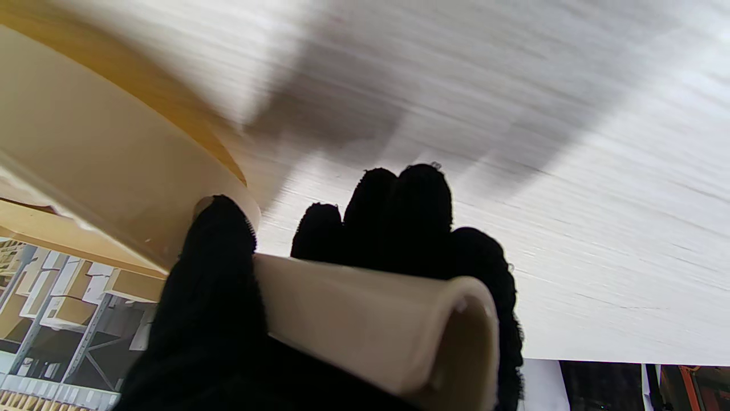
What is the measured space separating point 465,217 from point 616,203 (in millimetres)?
60

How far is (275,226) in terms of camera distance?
0.233m

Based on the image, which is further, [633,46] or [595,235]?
[595,235]

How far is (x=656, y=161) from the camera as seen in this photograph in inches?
3.91

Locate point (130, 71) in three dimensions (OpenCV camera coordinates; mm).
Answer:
(-85, -54, 118)

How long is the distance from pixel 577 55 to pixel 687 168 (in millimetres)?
63

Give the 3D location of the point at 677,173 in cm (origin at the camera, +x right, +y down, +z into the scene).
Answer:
(10.8, -1.3, 10.2)

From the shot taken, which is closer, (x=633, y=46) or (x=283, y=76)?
(x=633, y=46)

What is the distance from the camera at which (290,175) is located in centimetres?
16.1

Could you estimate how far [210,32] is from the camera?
0.094m

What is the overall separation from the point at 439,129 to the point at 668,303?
22.2cm

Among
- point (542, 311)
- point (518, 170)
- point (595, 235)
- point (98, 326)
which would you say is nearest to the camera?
point (518, 170)

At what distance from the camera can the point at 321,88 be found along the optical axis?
0.104m

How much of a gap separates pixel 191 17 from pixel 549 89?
0.343ft

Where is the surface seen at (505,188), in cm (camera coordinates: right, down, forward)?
(6.4, -1.0, 13.1)

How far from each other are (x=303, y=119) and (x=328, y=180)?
0.139 feet

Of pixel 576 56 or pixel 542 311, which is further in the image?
pixel 542 311

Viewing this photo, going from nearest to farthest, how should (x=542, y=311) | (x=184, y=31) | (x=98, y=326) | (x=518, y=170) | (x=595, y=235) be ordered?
(x=184, y=31) < (x=518, y=170) < (x=595, y=235) < (x=542, y=311) < (x=98, y=326)

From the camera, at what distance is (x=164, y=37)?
3.91 inches

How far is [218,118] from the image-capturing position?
132 mm

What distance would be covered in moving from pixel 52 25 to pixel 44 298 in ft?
2.601

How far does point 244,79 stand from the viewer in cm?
10.8

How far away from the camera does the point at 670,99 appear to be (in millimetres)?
80
